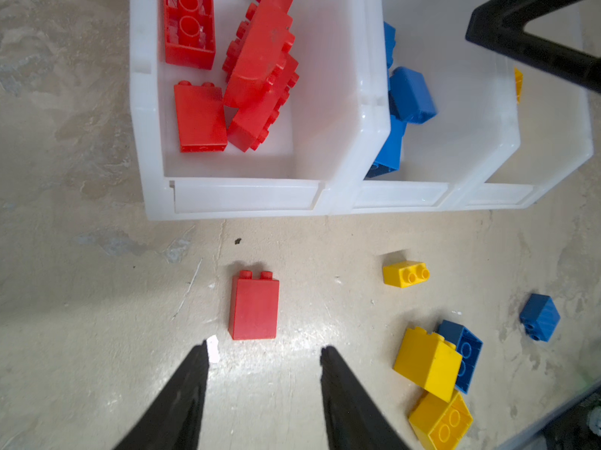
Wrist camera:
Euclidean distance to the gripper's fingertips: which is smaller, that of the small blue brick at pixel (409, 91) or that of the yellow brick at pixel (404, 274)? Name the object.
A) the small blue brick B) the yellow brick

B) the yellow brick

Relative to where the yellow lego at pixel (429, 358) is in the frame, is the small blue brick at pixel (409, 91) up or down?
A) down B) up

B) up

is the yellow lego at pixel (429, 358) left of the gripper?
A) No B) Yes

A) No

